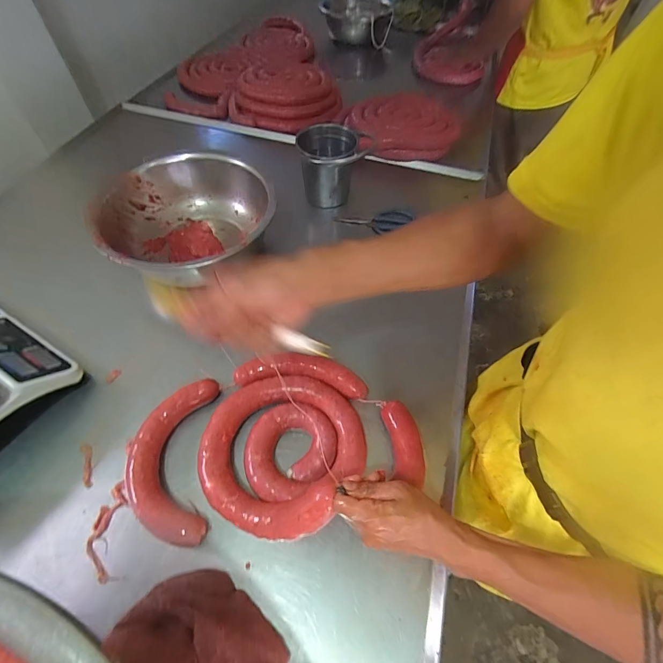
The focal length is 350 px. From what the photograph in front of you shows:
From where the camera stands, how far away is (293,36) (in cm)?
136.0

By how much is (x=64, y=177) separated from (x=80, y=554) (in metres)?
0.946

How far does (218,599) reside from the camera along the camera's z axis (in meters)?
0.406

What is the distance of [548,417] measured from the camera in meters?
0.322

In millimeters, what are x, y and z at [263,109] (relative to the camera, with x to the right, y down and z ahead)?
(-195, -632, 1005)

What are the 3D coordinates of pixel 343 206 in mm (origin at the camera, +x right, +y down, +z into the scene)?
(30, -308, 866)

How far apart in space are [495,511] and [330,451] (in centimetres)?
24.2

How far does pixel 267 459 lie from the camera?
0.494 m

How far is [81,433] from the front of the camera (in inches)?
21.30

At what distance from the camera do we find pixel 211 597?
1.323 ft

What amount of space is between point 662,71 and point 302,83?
1018 mm

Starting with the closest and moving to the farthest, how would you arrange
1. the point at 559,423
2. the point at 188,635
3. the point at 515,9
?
1. the point at 559,423
2. the point at 188,635
3. the point at 515,9

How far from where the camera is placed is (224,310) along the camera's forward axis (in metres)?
0.337

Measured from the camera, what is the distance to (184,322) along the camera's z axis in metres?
0.335

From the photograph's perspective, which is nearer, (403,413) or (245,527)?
(245,527)

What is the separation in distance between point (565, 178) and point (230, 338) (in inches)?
12.69

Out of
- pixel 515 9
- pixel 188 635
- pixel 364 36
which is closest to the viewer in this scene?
pixel 188 635

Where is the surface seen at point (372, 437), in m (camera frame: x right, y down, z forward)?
(0.065, 0.169, 0.562)

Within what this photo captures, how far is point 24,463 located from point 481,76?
5.414 feet

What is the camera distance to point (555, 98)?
1.203 metres

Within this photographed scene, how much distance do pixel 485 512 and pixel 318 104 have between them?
1.098m

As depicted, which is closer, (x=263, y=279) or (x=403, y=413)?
(x=263, y=279)

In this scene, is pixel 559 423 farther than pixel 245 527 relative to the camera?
No
